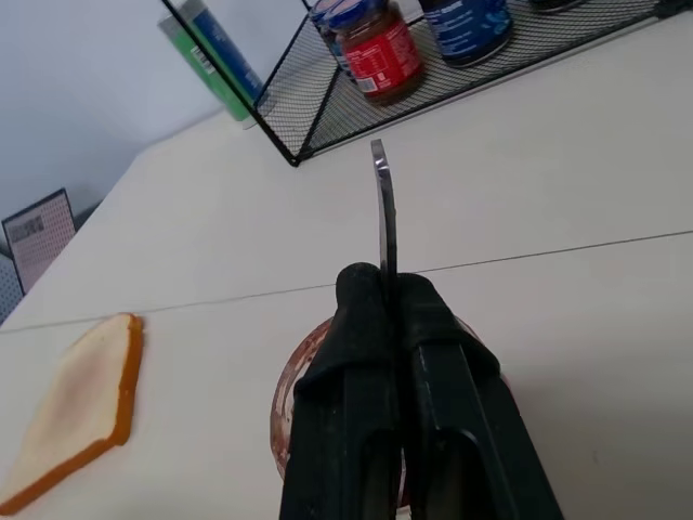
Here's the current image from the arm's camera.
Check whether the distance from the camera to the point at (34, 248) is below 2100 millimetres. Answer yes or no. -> yes
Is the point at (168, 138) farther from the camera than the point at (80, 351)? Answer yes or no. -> yes
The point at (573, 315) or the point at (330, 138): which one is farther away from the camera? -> point at (330, 138)
